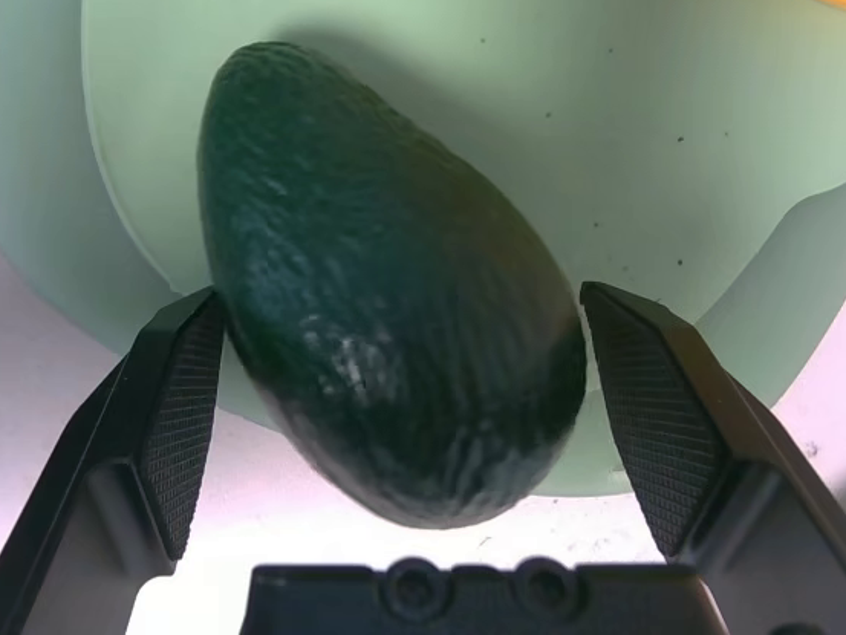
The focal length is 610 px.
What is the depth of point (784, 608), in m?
0.072
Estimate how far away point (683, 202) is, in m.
0.148
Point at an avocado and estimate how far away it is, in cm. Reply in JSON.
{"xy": [407, 335], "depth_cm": 9.1}
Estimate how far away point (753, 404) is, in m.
0.084
